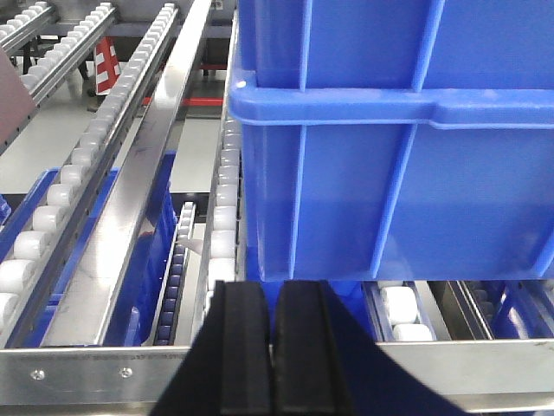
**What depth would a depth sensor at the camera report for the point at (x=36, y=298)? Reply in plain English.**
The depth of the point at (x=36, y=298) is 0.363 metres.

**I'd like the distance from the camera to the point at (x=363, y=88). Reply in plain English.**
In this image, the depth of the point at (x=363, y=88) is roughly 0.249 metres.

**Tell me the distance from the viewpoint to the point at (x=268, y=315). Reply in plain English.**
The range from the camera to the point at (x=268, y=315) is 0.102 metres.

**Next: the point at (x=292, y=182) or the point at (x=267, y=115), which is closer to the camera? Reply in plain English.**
Checking the point at (x=292, y=182) against the point at (x=267, y=115), the one with less depth is the point at (x=267, y=115).

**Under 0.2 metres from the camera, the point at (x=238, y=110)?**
No.

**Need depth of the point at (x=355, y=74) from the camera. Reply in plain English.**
Looking through the camera, the point at (x=355, y=74) is about 0.247 metres away.

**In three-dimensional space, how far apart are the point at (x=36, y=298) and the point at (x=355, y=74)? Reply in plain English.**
The point at (x=36, y=298) and the point at (x=355, y=74) are 0.317 metres apart.

